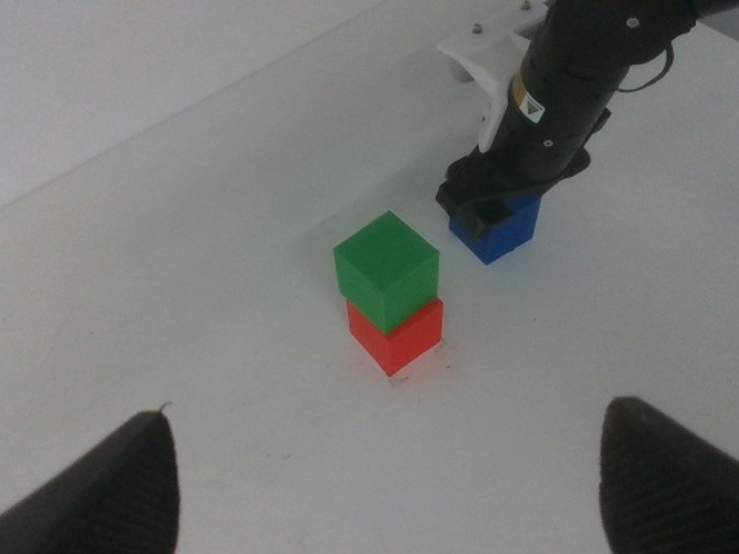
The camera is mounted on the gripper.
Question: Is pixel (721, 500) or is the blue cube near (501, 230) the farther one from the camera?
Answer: That's the blue cube near (501, 230).

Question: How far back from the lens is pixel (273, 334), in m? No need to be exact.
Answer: Maybe 0.54 meters.

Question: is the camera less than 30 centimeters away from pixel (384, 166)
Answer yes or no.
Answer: no

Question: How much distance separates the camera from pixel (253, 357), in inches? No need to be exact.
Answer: Around 21 inches.

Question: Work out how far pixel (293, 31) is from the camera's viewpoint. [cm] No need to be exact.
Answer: 73 centimeters or so.

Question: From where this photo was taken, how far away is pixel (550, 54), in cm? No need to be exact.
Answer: Close to 37 centimeters.

